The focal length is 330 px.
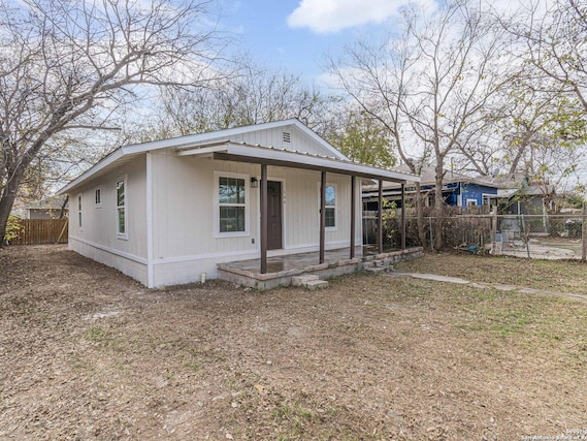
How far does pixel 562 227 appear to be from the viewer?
15.3 m

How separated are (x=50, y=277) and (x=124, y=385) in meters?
6.36

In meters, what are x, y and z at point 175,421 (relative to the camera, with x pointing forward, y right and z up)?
(2.25, -0.82, -1.39)

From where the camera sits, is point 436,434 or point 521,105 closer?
point 436,434

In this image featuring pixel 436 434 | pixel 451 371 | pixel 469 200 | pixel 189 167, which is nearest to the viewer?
pixel 436 434

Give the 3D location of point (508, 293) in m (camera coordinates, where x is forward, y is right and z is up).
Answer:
(5.89, 3.70, -1.27)

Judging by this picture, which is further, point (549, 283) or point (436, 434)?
point (549, 283)

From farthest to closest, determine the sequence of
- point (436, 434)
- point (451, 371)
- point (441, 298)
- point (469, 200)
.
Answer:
point (469, 200) → point (441, 298) → point (451, 371) → point (436, 434)

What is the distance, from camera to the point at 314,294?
5751mm

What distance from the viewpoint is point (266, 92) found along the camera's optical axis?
1781 cm

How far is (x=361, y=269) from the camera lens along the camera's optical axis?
8028 millimetres

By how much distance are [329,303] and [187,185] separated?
3598 mm

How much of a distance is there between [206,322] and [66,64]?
7.57 meters

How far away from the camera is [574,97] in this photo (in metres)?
6.49

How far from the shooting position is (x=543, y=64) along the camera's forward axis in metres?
6.55

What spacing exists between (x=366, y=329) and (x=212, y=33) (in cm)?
860

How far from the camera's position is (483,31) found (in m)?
10.4

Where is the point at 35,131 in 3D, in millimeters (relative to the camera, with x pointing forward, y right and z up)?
(7674, -6200, 2132)

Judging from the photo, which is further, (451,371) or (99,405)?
(451,371)

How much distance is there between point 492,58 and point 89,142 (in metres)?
13.2

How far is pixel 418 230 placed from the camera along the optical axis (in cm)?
1222

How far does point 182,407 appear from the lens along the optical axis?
2429 mm

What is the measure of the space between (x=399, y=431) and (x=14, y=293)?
22.7 ft
